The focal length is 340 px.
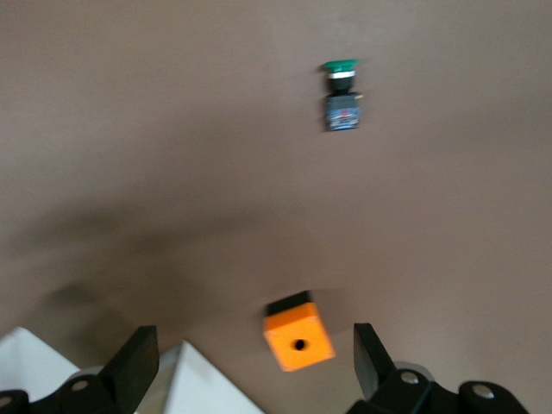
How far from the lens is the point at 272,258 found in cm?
48.7

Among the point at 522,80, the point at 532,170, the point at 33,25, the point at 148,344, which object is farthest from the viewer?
the point at 532,170

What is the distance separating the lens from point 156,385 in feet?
1.58

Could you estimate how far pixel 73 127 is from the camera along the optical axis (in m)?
0.41

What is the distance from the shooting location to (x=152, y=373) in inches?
5.83

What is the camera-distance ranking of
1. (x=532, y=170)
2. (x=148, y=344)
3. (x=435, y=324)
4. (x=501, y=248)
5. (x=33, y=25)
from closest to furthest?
(x=148, y=344), (x=33, y=25), (x=532, y=170), (x=501, y=248), (x=435, y=324)

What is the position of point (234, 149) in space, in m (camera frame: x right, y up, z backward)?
(-0.057, 0.076, -0.431)

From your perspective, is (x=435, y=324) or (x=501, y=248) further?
(x=435, y=324)

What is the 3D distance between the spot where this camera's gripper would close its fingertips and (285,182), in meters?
0.30

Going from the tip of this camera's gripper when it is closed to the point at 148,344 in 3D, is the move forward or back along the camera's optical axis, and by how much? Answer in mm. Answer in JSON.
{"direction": "back", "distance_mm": 26}

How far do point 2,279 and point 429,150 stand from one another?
628 millimetres

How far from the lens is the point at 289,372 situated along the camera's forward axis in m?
0.56

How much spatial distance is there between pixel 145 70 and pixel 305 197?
0.835ft

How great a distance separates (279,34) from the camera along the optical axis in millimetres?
386

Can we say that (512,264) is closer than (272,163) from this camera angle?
No

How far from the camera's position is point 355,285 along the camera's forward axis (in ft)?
1.67

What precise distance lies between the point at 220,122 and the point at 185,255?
0.645 feet

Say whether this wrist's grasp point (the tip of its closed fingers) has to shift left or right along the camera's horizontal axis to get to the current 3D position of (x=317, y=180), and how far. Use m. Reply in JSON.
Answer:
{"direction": "right", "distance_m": 0.064}

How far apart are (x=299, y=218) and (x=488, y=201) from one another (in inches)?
10.53

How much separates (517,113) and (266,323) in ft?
1.50

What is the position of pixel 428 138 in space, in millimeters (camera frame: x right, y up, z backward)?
(196, 91, -434)

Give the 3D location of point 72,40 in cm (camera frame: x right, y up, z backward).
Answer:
(-23.6, 19.4, -38.1)

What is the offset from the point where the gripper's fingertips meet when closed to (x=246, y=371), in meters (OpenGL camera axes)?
(-0.043, -0.215, -0.395)

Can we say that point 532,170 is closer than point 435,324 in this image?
Yes

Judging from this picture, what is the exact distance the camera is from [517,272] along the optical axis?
509mm

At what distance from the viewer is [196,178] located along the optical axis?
443 mm

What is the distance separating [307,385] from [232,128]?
450mm
